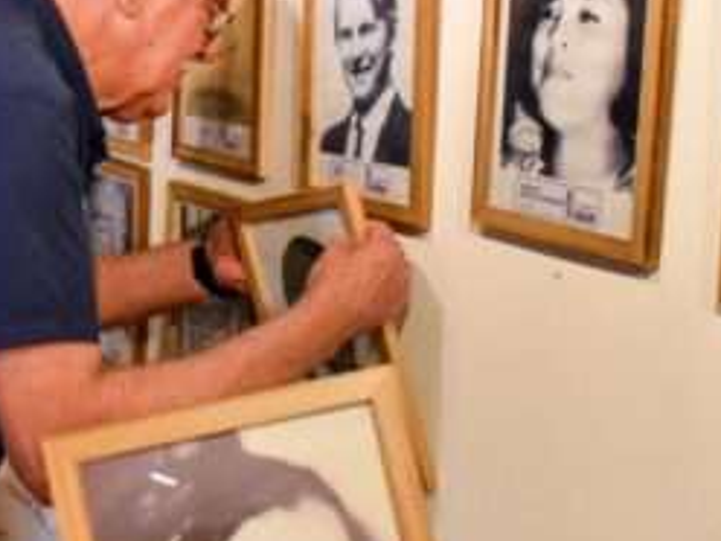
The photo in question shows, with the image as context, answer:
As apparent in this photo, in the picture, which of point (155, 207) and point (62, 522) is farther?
point (155, 207)

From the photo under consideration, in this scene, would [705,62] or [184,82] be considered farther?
[184,82]

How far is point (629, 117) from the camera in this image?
51.3 inches

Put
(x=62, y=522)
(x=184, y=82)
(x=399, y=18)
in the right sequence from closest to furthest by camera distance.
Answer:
(x=62, y=522), (x=399, y=18), (x=184, y=82)

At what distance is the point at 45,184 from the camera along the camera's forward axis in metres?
1.14

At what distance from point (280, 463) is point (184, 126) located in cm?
91

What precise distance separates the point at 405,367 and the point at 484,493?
168 millimetres

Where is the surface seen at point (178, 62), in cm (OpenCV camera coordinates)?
(-19, -21, 145)

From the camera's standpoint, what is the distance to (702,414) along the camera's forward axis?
50.6 inches

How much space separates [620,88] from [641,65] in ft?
0.11

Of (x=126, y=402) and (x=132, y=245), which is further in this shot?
(x=132, y=245)

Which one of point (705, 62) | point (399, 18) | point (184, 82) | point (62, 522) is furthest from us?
point (184, 82)

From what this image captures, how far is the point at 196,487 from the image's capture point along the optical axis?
1.08m

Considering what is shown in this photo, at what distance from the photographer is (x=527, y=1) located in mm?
1391

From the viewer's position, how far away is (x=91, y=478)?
40.6 inches

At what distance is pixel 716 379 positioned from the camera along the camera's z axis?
127cm

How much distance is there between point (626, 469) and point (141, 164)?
980 millimetres

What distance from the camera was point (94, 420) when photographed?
3.78ft

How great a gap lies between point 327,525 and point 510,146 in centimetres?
47

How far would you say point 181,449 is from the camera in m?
1.08

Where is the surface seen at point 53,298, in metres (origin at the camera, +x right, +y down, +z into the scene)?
(-0.25, 0.02, 1.13)

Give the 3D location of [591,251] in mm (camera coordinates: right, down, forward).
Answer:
(211, -18, 1350)

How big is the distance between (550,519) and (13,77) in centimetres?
69
